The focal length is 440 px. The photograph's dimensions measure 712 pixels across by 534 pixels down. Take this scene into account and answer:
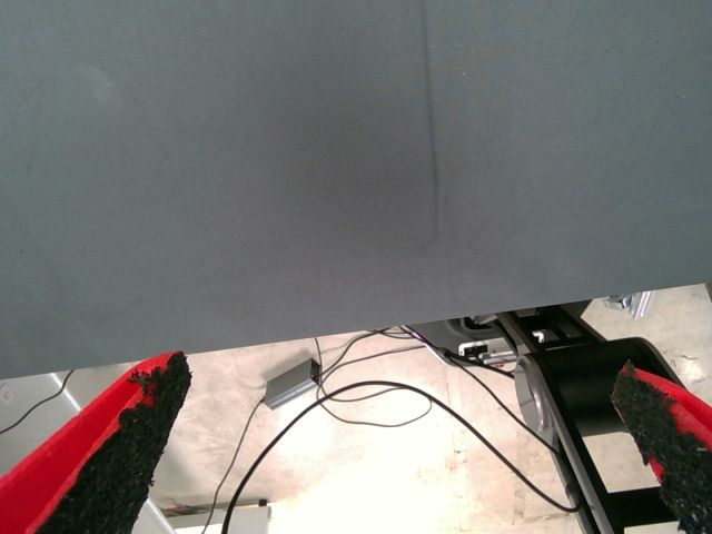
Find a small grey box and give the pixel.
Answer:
[293,386]

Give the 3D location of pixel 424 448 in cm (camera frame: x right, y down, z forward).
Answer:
(26.2, 75.5, 185.7)

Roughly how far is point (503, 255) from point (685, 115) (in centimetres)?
13.0

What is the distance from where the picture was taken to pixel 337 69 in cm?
22.8

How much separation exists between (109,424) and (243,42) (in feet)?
0.68

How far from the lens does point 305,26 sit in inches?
8.54

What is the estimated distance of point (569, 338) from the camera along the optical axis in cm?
69.8

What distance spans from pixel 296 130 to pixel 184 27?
7.3 cm

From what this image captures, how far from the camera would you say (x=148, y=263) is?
284 mm

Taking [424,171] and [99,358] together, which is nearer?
[424,171]

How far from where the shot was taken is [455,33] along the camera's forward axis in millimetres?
222

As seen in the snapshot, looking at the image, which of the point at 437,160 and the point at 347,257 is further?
the point at 347,257

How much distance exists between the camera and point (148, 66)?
0.732ft

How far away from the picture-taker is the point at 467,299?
0.31 m

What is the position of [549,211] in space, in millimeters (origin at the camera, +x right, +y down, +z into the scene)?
(120, -39, 279)

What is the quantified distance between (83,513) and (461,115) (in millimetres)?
240

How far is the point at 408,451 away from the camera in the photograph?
1.86 meters

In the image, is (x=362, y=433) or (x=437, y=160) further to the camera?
(x=362, y=433)
